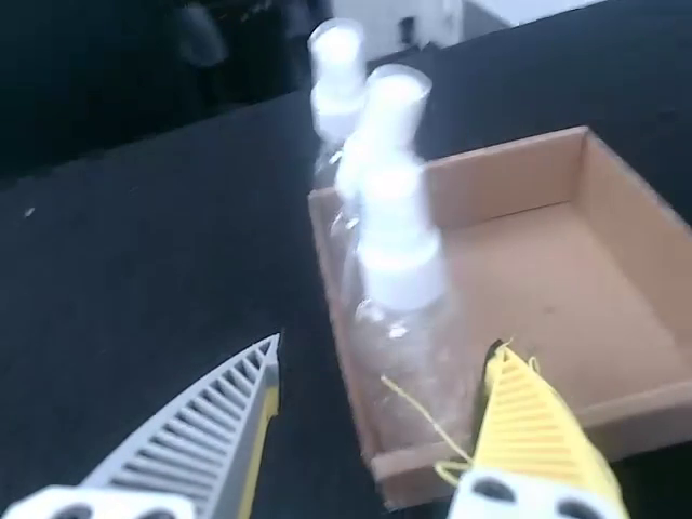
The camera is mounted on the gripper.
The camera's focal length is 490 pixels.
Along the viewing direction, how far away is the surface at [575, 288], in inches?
roughly 10.6 in

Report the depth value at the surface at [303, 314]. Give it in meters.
roughly 0.288 m

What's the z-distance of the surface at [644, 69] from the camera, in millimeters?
roughly 394 mm

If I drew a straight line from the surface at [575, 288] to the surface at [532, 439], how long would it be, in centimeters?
roughly 20.6 cm

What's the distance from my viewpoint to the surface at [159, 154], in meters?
roughly 0.422 m

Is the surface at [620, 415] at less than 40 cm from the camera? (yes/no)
yes

